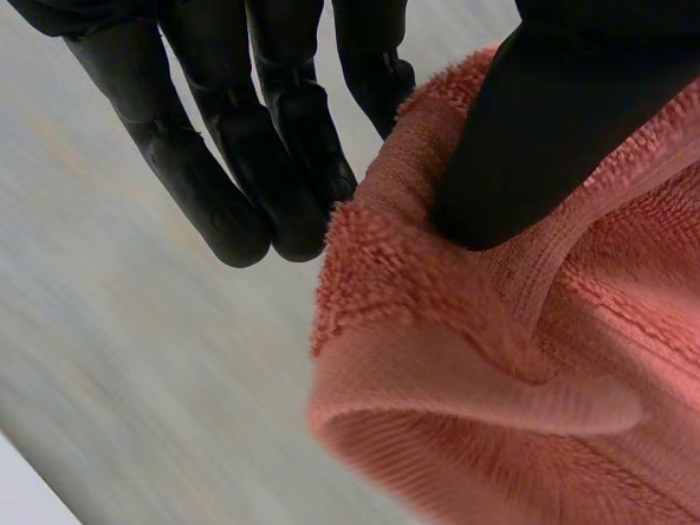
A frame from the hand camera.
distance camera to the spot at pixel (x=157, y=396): 18.4 inches
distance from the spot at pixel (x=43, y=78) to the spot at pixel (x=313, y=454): 18.1 inches
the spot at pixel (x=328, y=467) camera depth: 20.0 inches
